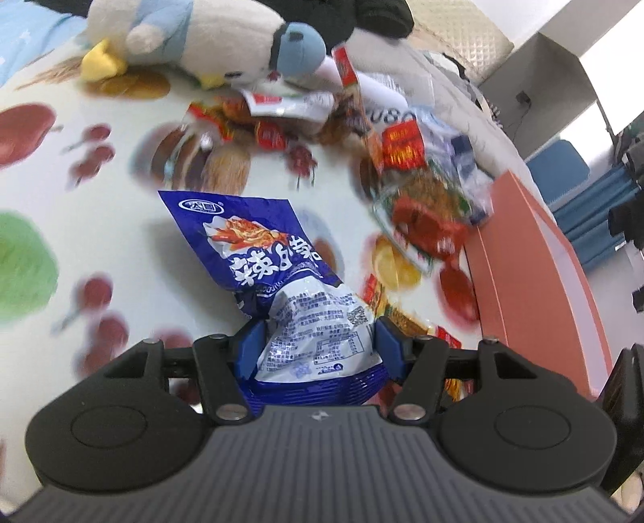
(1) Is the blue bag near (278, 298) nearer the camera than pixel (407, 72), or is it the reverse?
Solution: the blue bag near (278, 298)
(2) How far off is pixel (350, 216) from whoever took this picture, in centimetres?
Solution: 29.6 centimeters
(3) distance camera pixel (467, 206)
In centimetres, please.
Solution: 36.8 centimeters
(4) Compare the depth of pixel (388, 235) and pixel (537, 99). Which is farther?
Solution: pixel (537, 99)
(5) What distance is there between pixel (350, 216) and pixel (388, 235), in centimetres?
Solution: 5.0 centimeters
